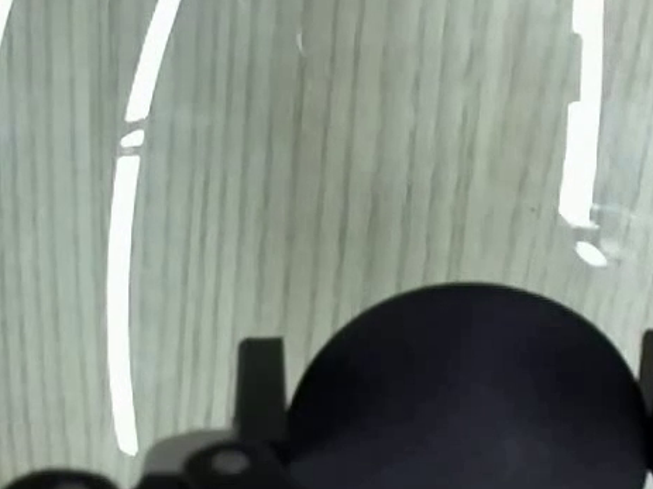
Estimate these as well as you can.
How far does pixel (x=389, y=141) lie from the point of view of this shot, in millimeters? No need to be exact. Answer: About 228 millimetres.
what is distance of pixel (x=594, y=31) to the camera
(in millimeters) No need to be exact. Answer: About 220 millimetres.
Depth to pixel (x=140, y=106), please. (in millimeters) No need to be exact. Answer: About 229 millimetres.
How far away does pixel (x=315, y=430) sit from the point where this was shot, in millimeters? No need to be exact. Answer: About 153 millimetres.
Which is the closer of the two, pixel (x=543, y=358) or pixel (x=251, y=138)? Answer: Pixel (x=543, y=358).
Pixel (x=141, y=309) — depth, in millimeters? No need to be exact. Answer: About 242 millimetres.
